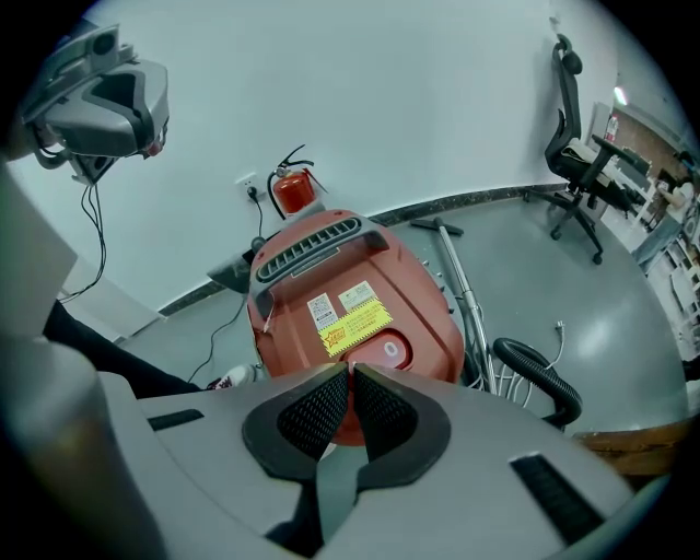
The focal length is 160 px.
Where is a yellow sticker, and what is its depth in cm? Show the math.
Position in the image: (368, 317)
Opposite edges: (324, 344), (384, 308)
Size in the image = sqrt((384 - 324)^2 + (344 - 308)^2) = 70 px
Actual size: about 6.0 cm
Depth = focal length * actual size / size in the image = 160 * 6.0 / 70 = 13.7 cm
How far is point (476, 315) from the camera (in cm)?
44.2
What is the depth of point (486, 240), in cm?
66.6
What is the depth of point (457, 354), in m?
0.119
